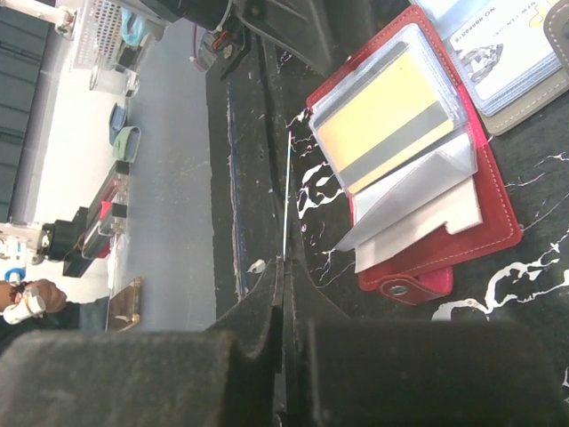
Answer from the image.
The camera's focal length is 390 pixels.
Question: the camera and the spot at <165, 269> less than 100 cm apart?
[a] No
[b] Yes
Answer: b

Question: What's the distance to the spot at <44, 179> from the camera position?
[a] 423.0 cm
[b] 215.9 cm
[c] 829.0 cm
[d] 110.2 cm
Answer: b

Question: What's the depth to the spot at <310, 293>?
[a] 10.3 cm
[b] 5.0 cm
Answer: a

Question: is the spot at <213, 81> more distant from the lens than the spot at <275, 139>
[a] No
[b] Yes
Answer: b

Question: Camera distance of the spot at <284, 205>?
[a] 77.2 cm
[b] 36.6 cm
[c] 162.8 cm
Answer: b

